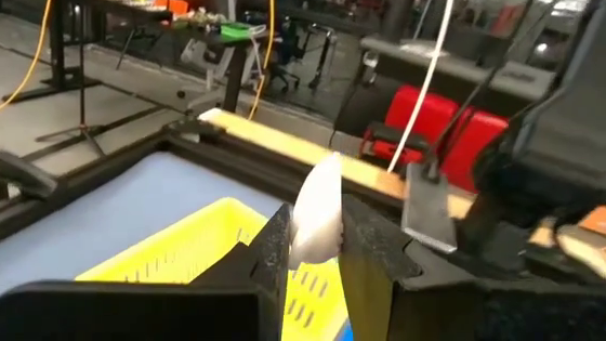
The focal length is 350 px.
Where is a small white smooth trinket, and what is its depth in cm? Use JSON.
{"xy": [315, 217], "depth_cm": 9.3}
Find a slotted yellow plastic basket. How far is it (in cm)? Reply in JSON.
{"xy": [203, 257], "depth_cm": 25.1}
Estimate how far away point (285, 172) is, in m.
0.413
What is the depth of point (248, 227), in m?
0.254
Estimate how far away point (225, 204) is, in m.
0.256
